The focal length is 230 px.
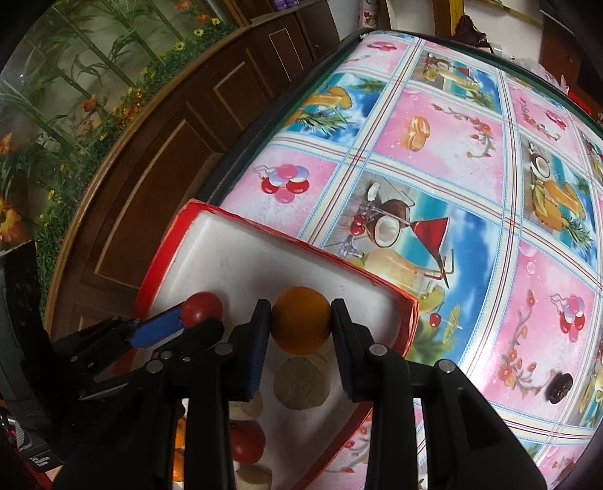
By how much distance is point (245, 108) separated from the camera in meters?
0.929

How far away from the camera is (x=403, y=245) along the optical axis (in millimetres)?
151

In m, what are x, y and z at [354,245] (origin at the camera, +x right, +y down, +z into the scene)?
(0.039, -0.002, 0.163)

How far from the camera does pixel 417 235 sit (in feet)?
0.492

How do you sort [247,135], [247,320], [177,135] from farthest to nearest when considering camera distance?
[177,135] > [247,135] > [247,320]

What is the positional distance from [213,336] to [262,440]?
85 mm

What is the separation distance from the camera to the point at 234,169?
225mm

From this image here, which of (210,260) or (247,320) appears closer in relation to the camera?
(247,320)

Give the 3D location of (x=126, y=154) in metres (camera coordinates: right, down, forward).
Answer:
(-0.568, -0.311, 0.561)

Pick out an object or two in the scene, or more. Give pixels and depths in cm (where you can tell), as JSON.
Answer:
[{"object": "orange fruit", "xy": [302, 320], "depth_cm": 10.8}, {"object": "tray", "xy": [222, 241], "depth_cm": 19.5}, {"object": "dark date", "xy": [560, 386]}]

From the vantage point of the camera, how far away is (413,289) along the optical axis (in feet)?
0.456

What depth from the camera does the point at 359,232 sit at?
165 mm

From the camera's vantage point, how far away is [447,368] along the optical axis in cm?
6.3

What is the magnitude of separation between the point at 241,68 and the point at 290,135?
36.58 inches

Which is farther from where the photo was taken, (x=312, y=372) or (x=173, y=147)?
(x=173, y=147)

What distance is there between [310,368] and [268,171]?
0.171 m

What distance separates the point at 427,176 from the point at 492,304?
0.112 meters

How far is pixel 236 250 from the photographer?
0.616 ft
